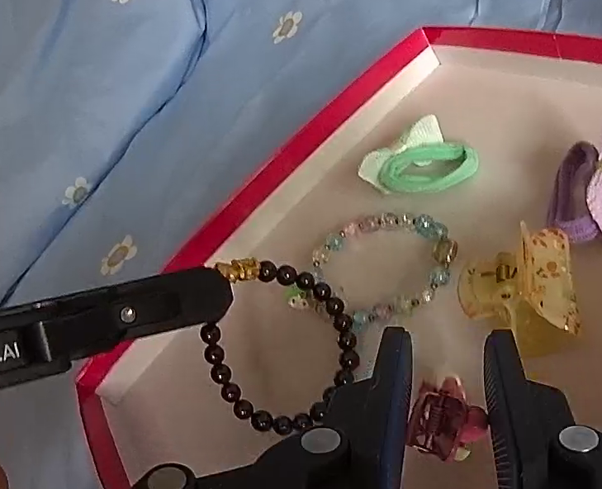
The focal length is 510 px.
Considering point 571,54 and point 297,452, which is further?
point 571,54

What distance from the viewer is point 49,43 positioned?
0.679m

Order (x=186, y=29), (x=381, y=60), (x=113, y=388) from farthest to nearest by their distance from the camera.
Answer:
(x=186, y=29) > (x=381, y=60) > (x=113, y=388)

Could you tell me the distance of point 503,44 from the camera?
235mm

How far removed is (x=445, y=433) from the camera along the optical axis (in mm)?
118

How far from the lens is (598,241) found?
15.3cm

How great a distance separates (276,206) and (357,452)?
0.665ft

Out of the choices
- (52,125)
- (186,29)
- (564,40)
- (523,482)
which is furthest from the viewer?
(186,29)

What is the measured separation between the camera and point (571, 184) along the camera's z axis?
168mm

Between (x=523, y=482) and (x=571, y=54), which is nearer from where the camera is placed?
(x=523, y=482)

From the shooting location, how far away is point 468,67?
266mm

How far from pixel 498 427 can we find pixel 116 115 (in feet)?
2.256

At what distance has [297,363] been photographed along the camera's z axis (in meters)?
0.206

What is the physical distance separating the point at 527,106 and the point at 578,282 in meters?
0.108

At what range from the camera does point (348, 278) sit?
0.717 ft

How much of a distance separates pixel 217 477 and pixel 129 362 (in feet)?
0.637

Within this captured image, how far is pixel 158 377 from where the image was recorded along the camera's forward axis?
0.255 m

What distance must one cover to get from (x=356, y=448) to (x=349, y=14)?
468 millimetres

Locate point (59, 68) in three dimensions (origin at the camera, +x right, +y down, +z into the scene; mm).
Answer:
(-382, -248, 677)

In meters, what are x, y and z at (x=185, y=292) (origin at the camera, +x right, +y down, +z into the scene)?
(-0.040, 0.016, 0.172)

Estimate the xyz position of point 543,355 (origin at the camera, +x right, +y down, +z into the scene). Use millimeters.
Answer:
(74, 36, 142)

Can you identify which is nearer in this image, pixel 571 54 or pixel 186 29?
pixel 571 54

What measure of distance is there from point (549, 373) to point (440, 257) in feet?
0.227
